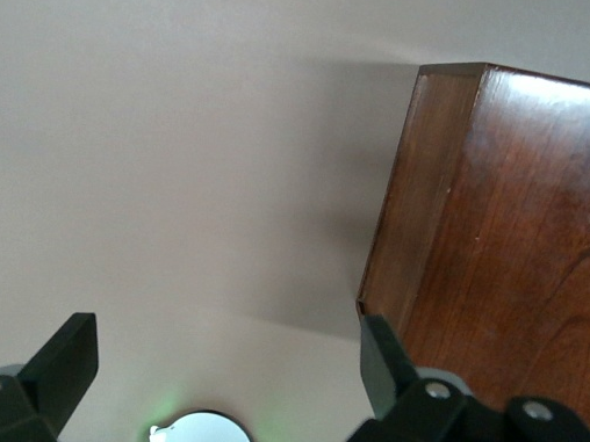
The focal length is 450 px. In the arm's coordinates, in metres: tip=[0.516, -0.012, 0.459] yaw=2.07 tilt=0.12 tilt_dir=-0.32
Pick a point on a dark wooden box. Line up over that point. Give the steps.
Dark wooden box: pixel (496, 245)
Spot straight below the gripper: (279, 156)
Offset right in the picture ≈ 0.204 m
Offset up in the picture ≈ -0.051 m
Picture right, in the arm's axes = (cos(yaw), sin(yaw)) = (cos(2.07), sin(2.07)) = (-0.479, 0.878)
Picture up, in the arm's axes = (-sin(yaw), cos(yaw)) = (-0.878, -0.479)
Move = offset right · picture right + offset up · picture up = 0.204 · (-0.479, 0.878) + (-0.051) · (-0.878, -0.479) = (-0.053, 0.204) m
New position = tip + move = (0.516, -0.012) + (-0.053, 0.204) = (0.463, 0.192) m
Length of the move = √((-0.053)² + 0.204²) = 0.211 m
Lined up to begin with (within 0.02 m)? 0.211 ≥ 0.02, so no
